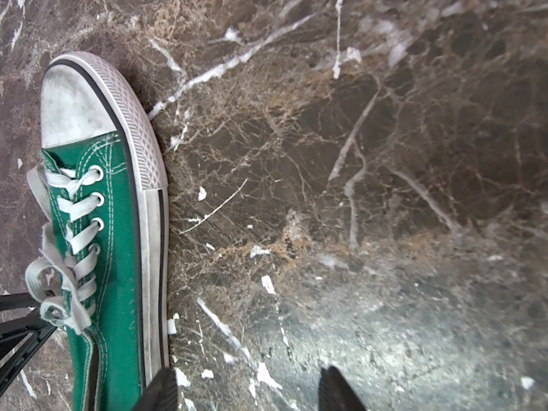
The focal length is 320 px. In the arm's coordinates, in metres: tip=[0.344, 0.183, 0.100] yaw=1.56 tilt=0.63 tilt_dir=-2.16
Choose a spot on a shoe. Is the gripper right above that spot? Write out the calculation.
Shoe: at (120, 264)
Spot straight below the gripper: (330, 284)
Offset right in the picture ≈ -0.133 m
Offset up in the picture ≈ -0.002 m
Picture right, in the arm's axes = (cos(yaw), sin(yaw)) = (cos(1.56), sin(1.56)) = (0.011, 1.000)
Picture up, in the arm's axes = (-sin(yaw), cos(yaw)) = (-1.000, 0.011)
Move = offset right · picture right + offset up · picture up = -0.133 · (0.011, 1.000) + (-0.002) · (-1.000, 0.011) = (0.001, -0.133) m
Goal = tip + move = (0.344, 0.183) + (0.001, -0.133) = (0.345, 0.050) m
Distance to move = √(0.001² + (-0.133)²) = 0.133 m
Lined up (within 0.02 m)? 0.133 ≥ 0.02, so no
